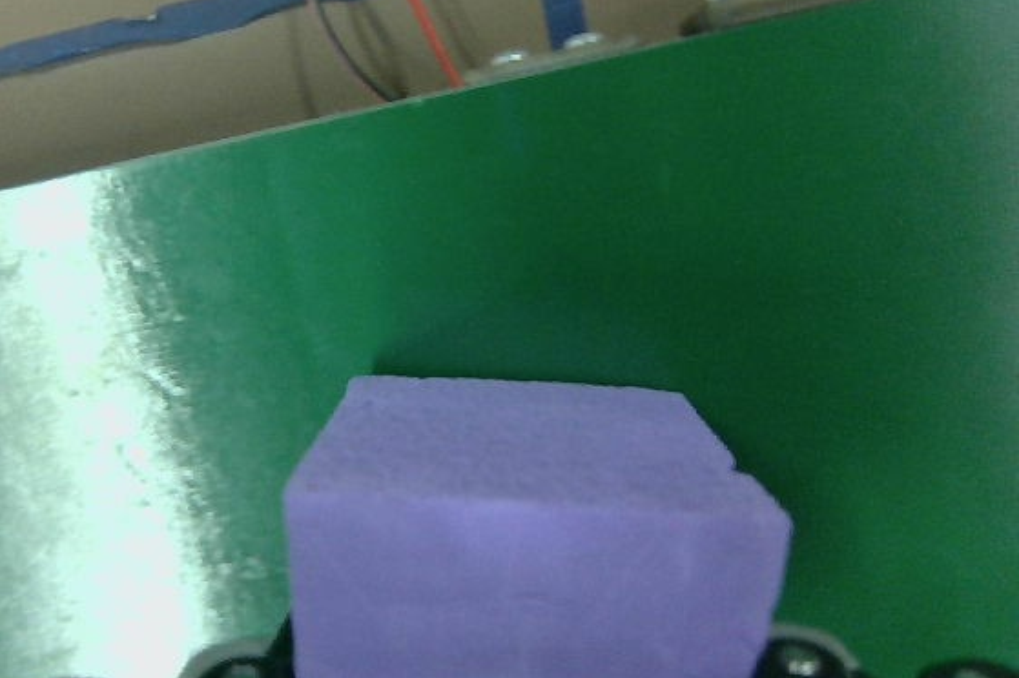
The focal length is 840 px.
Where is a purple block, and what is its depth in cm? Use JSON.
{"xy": [514, 547], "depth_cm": 11.6}
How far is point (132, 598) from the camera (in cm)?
17.3
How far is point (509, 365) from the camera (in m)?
0.161
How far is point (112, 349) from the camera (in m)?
0.167
